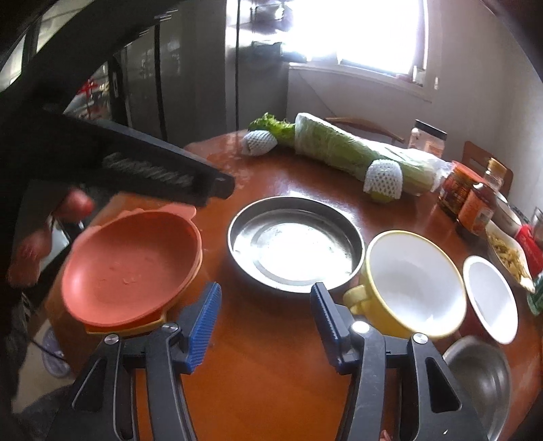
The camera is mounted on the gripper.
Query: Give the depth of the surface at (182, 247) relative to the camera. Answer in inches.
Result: ~7.5 in
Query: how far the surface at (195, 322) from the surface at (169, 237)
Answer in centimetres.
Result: ~14.2 cm
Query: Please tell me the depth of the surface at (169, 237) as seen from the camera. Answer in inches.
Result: ~7.8 in
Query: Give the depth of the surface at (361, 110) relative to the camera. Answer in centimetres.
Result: ~104.2 cm
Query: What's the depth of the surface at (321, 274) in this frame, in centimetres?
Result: ~19.6 cm
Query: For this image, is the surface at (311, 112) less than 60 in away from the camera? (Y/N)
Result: Y
